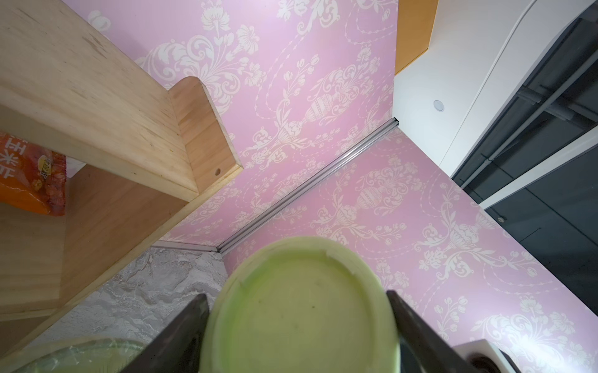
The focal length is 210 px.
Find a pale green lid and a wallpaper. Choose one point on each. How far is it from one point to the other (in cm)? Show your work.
Pale green lid: at (277, 336), depth: about 8.8 cm
Wallpaper: at (389, 206), depth: about 81.5 cm
Difference across the image: about 36.9 cm
Depth difference = 81.5 - 8.8 = 72.7 cm
Total distance = sqrt(difference across the image^2 + depth difference^2) = sqrt(36.9^2 + 72.7^2) = 81.5 cm
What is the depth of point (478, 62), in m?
1.655
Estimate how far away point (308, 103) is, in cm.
60.3
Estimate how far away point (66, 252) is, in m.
0.274
